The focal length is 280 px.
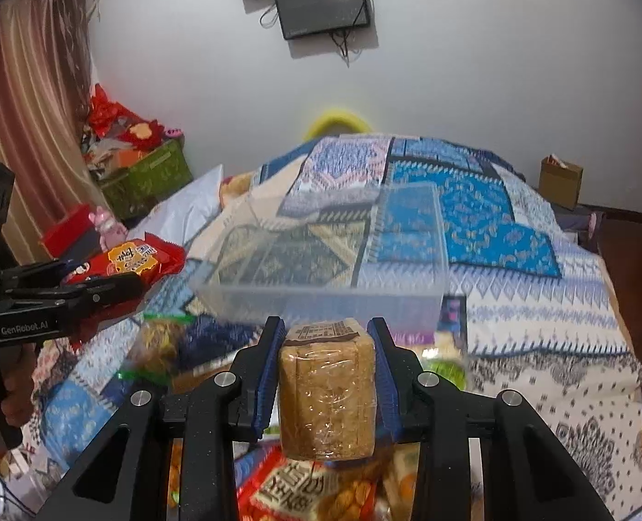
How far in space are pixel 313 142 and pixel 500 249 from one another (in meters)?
0.484

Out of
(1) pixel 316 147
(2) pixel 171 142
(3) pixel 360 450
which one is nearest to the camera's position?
(3) pixel 360 450

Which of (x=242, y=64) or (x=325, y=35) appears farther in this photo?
(x=242, y=64)

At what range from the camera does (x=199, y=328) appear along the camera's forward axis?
33.7 cm

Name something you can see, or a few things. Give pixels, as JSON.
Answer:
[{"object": "clear-wrapped biscuit block", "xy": [327, 399]}]

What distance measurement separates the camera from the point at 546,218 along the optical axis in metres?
0.388

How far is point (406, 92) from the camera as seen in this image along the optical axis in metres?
1.098

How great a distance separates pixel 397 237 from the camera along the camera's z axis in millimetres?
360

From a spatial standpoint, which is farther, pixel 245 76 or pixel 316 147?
pixel 245 76

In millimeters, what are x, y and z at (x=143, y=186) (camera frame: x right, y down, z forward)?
(-979, -405, 1310)

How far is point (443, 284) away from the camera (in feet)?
0.685

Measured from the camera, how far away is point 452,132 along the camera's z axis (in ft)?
3.801

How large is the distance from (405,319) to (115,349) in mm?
414

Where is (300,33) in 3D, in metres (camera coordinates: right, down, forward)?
(-0.091, -0.995, 0.949)

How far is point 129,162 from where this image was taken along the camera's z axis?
1.213 metres

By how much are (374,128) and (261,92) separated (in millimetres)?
612

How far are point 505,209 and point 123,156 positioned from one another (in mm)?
1631

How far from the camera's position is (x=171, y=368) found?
275mm
